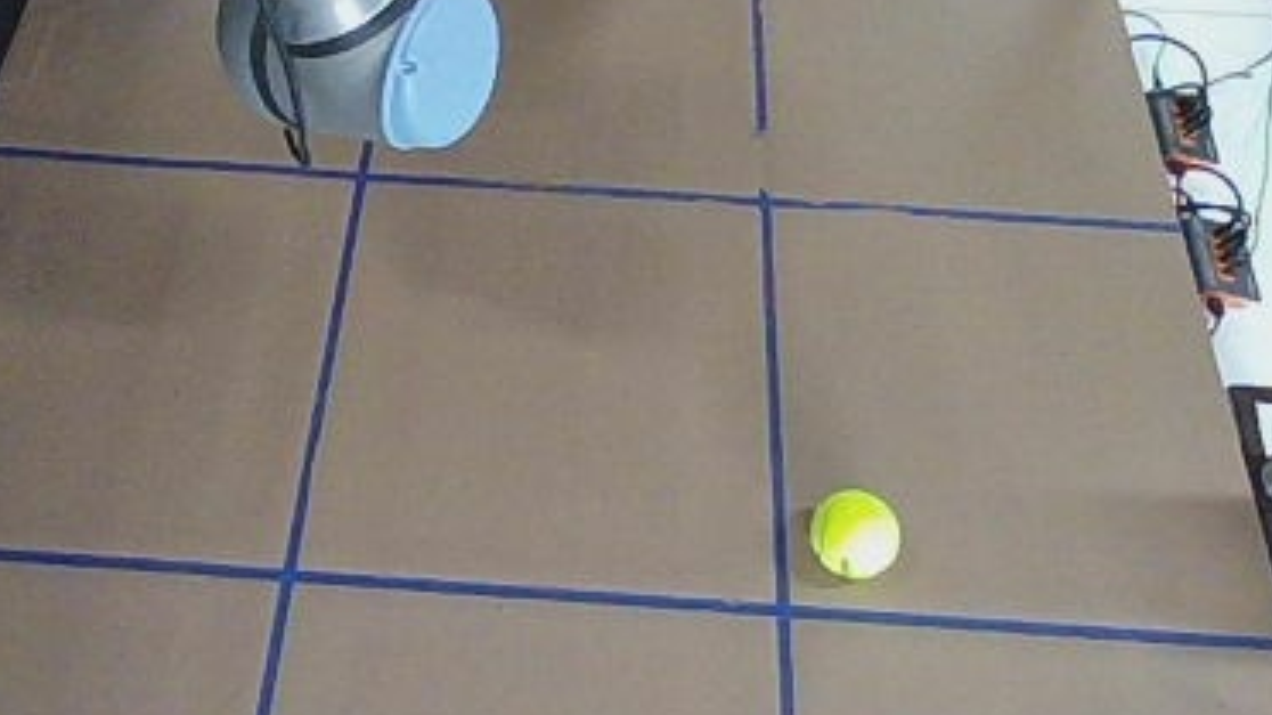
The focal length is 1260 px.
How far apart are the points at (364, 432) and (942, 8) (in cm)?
78.7
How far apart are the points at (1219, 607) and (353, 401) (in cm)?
72.7
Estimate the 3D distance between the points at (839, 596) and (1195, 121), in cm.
72.2
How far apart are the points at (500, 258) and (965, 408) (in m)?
0.438
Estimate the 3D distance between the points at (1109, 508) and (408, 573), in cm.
58.5
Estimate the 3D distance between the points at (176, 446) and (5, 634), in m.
0.194
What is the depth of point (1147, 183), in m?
1.250
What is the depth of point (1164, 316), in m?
1.161
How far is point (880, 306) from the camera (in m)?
1.169
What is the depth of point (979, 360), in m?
1.137
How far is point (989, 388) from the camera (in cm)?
112.0
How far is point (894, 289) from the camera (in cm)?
118.1
